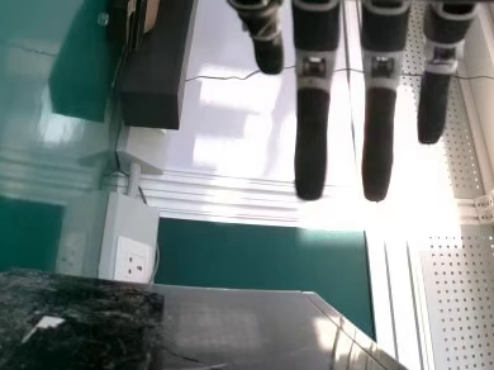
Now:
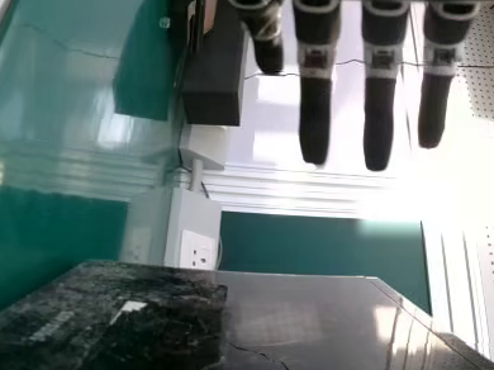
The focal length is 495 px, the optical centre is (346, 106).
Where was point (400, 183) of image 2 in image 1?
[343, 191]
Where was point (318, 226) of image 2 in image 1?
[258, 234]
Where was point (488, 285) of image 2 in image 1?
[432, 296]
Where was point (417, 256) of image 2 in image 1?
[360, 265]
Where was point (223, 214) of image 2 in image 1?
[161, 221]
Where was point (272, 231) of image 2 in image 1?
[211, 238]
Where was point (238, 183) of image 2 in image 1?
[177, 188]
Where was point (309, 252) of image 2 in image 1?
[249, 261]
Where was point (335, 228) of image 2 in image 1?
[275, 237]
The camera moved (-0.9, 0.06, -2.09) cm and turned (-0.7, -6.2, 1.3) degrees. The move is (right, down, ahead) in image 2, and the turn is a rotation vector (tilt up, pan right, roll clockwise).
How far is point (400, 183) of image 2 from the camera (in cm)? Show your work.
In image 1: (343, 191)
Lens distortion: small
Corrected for the turn = (343, 191) rotated by (0.7, 6.2, -1.3) degrees = (399, 185)
Parallax in y = 185 - 183 = 2 px, too small to triangulate
Depth by eye ≈ 117.1 cm
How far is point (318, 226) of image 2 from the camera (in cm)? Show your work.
In image 1: (258, 234)
Lens distortion: small
Corrected for the turn = (258, 234) rotated by (0.7, 6.2, -1.3) degrees = (315, 227)
Parallax in x = 315 - 318 = -3 px, too small to triangulate
Depth by eye ≈ 108.5 cm
